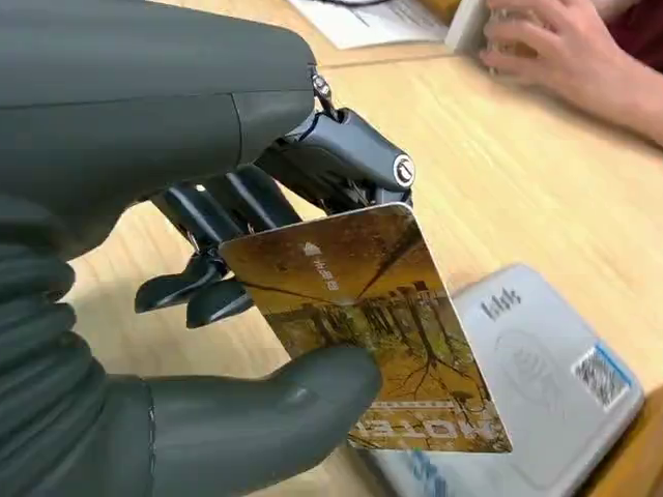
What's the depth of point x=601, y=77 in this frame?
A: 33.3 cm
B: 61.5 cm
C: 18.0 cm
A
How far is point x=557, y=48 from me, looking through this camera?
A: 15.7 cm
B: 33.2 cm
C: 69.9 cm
B
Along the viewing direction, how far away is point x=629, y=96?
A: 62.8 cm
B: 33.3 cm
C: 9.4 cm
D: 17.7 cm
B
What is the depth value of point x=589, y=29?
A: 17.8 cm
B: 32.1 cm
B
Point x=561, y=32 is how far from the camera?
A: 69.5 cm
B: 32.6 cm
B
